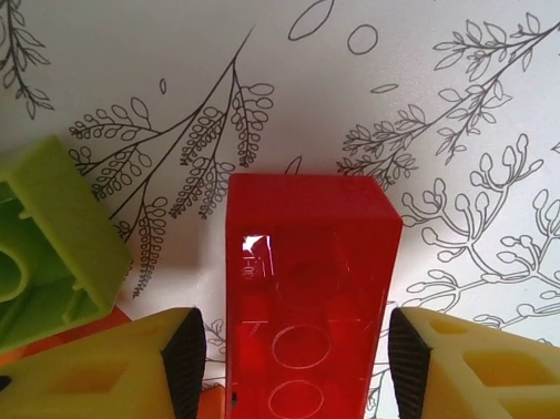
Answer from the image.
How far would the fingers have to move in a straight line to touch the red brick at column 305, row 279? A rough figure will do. 2 centimeters
